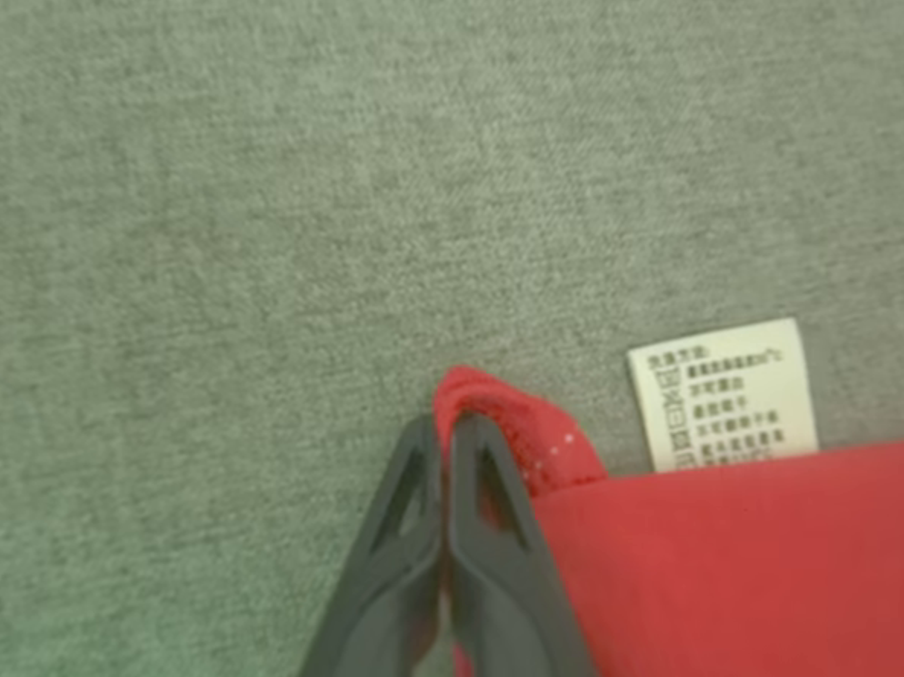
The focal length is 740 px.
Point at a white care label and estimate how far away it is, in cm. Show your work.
Position in the image: (723, 395)
Endpoints: (711, 331), (733, 462)
Apparent size = √((733 − 711)² + (462 − 331)²) = 133 px
Real size ≈ 2.0 cm
Depth = focal length × real size ÷ apparent size = 740 × 2.0 ÷ 133 = 11.1 cm
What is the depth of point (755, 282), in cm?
11.7
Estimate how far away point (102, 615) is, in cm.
9.5
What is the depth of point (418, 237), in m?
0.108
